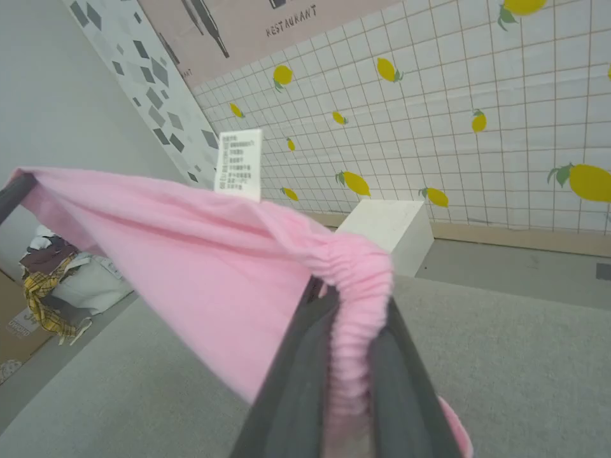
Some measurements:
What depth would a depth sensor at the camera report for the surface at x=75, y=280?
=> About 1.33m.
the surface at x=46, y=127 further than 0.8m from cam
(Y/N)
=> Y.
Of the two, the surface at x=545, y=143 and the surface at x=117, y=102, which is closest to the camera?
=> The surface at x=545, y=143.
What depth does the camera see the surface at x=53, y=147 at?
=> About 1.43m.
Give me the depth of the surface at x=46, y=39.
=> About 1.31m.
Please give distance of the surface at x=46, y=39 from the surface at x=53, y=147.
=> About 0.43m.
